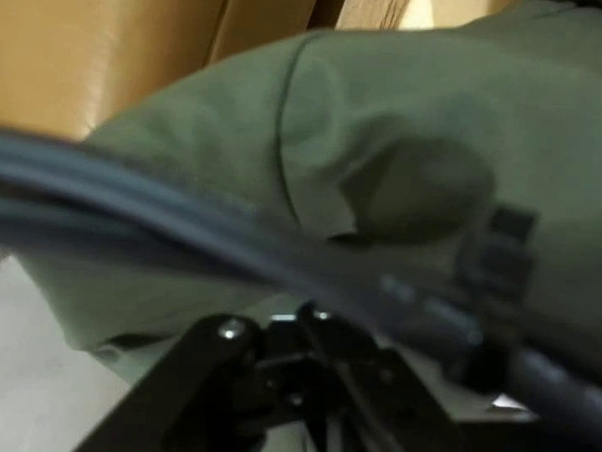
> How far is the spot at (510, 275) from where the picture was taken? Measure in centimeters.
11.4 cm.
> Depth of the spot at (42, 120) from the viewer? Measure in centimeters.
76.1 cm.
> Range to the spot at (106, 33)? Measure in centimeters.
70.3 cm.
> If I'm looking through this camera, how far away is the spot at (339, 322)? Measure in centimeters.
12.2 cm.
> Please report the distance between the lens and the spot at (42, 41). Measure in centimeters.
74.6 cm.
